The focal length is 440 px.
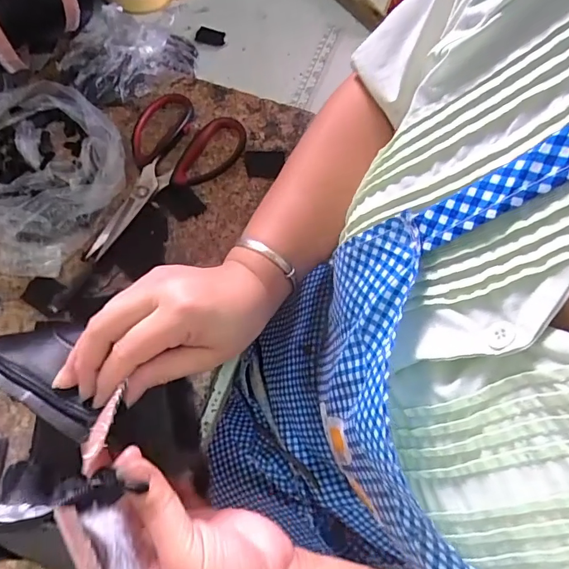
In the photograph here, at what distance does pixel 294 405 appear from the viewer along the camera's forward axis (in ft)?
1.370

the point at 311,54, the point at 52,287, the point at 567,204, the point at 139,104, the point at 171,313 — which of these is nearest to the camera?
the point at 567,204

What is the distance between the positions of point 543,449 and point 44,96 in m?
0.481

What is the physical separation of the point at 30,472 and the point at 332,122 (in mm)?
337

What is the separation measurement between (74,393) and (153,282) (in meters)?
0.088

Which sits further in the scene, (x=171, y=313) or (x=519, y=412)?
(x=171, y=313)

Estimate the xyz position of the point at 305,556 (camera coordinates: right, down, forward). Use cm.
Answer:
(1.1, 15.3, 25.2)

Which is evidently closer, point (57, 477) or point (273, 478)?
point (57, 477)

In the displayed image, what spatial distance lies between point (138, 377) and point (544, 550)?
8.37 inches

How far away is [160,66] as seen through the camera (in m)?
0.457

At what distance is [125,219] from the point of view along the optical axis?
387 millimetres

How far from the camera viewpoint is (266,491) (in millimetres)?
458

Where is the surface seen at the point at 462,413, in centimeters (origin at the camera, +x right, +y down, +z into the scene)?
(7.8, 5.6, 19.4)

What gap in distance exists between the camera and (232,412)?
0.498 m

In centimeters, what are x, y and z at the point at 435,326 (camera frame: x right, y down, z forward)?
(7.1, 2.0, 20.7)

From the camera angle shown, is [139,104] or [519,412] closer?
[519,412]

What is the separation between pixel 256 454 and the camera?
460 millimetres

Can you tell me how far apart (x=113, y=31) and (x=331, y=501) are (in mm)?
514

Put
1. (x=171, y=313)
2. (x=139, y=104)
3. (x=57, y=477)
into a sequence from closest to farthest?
1. (x=171, y=313)
2. (x=57, y=477)
3. (x=139, y=104)

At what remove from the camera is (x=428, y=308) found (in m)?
0.211

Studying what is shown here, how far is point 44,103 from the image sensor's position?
420 millimetres

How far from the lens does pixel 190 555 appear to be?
21.2cm

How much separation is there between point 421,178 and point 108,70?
14.25 inches
